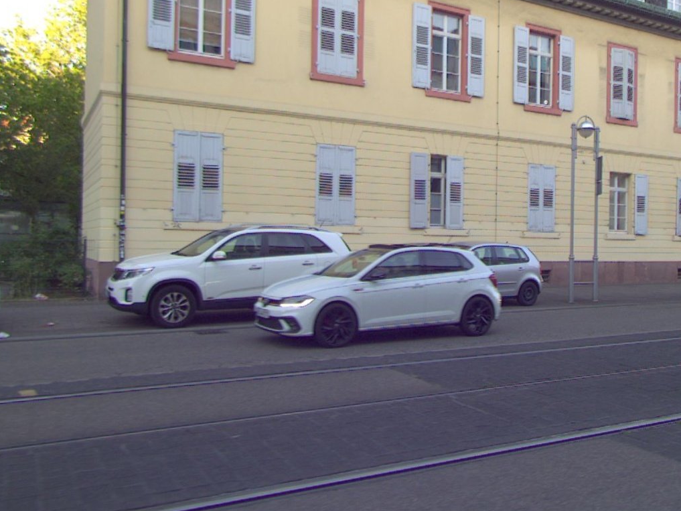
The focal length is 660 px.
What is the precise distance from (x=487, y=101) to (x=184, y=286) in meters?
11.5

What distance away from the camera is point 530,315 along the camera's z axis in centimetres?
1271

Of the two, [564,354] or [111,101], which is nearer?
[564,354]

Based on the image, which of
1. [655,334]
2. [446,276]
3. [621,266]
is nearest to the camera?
[655,334]

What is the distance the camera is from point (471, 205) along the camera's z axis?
19.1 m

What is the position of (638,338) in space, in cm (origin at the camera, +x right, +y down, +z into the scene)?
(414, 111, 883)

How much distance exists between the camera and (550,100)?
2040 centimetres

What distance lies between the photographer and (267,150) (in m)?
16.5

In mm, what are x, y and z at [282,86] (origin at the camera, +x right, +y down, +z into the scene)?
(-1415, -4064, 16615)

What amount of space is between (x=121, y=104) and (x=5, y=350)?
7431 mm

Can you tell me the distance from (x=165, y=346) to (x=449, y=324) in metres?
4.76

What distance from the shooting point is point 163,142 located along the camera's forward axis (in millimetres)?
15537

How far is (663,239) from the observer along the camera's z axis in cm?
2272

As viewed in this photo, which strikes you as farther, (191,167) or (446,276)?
(191,167)

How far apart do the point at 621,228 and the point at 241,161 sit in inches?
524

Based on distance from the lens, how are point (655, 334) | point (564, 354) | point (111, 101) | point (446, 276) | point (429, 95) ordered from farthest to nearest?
point (429, 95)
point (111, 101)
point (446, 276)
point (655, 334)
point (564, 354)

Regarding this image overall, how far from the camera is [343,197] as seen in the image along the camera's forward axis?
57.2 ft

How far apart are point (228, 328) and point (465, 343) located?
4227mm

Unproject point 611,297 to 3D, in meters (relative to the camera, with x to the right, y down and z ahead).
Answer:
(6.78, 1.00, 15.99)

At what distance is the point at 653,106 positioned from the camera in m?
22.3

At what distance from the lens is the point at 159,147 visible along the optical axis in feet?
50.9

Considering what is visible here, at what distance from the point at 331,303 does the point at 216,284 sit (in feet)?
10.1
